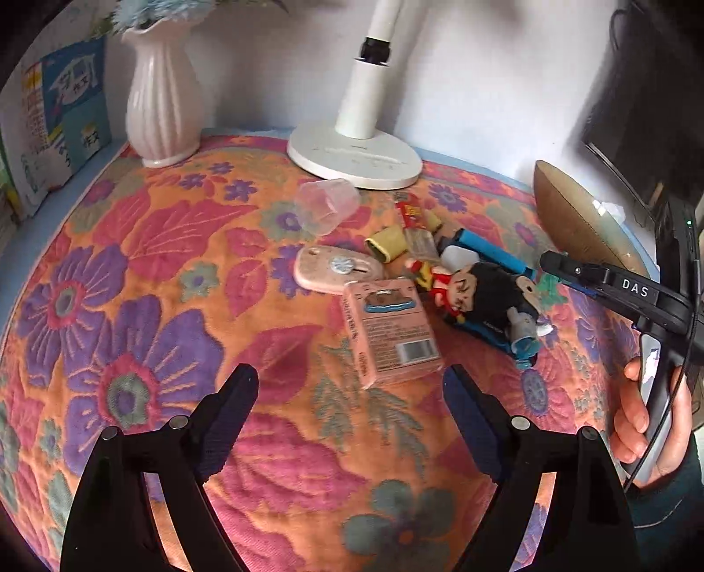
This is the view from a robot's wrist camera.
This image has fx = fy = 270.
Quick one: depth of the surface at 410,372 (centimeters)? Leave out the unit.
12.9
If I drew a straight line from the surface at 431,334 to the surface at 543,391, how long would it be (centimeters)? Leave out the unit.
10.9
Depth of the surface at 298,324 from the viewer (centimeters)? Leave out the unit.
14.7
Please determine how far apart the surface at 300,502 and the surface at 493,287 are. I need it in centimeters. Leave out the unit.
14.8
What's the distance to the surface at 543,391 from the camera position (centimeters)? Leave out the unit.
15.1
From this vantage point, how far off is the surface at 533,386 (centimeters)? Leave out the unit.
15.2
